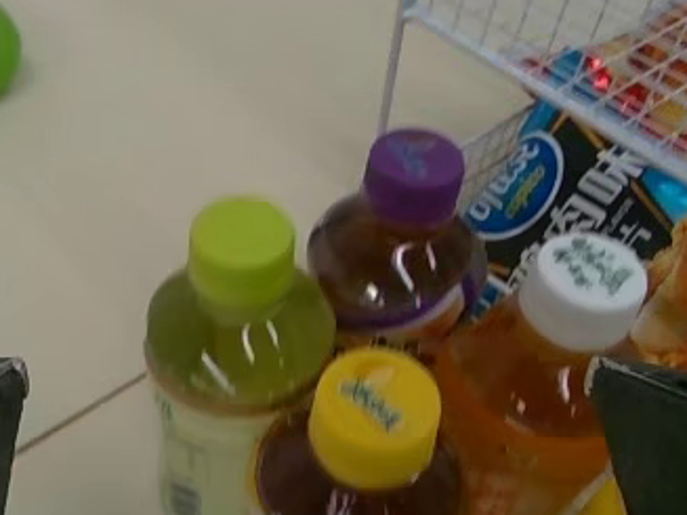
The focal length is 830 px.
Operator: Of the two, pixel (349, 360) and pixel (190, 442), which one is farther back?
Options: pixel (190, 442) | pixel (349, 360)
Robot: pixel (190, 442)
Operator: Of the two, pixel (414, 373) and pixel (421, 228), which one is farther back?
Options: pixel (421, 228) | pixel (414, 373)
Robot: pixel (421, 228)
Operator: Of the two, pixel (561, 404) and pixel (1, 83), which one is farther back?
Options: pixel (1, 83) | pixel (561, 404)
Robot: pixel (1, 83)
